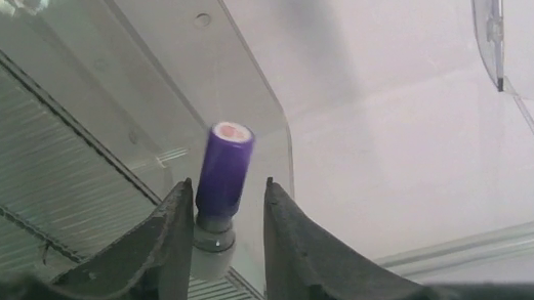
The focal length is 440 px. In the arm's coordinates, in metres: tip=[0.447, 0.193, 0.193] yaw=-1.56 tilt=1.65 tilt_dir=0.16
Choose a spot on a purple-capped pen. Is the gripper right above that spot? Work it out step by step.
Purple-capped pen: at (230, 136)
Spot straight below the gripper: (67, 245)
Gap right in the image ≈ -0.021 m, after correcting for the viewing angle (in raw pixels, the point is right of the landing spot)
Gap up in the image ≈ -0.001 m
Image right, in the arm's axes = (cos(yaw), sin(yaw)) = (cos(-1.56), sin(-1.56)) = (0.011, -1.000)
Image up, in the arm's axes = (-sin(yaw), cos(yaw)) = (1.000, 0.011)
Move = gap right · image right + gap up · image up = -0.021 · (0.011, -1.000) + (-0.001) · (1.000, 0.011) = (-0.001, 0.021) m
Target = tip + move = (0.447, 0.193) + (-0.001, 0.021) = (0.446, 0.214) m
Distance to move = √((-0.001)² + 0.021²) = 0.021 m
Lined up (within 0.02 m)? 0.021 ≥ 0.02, so no
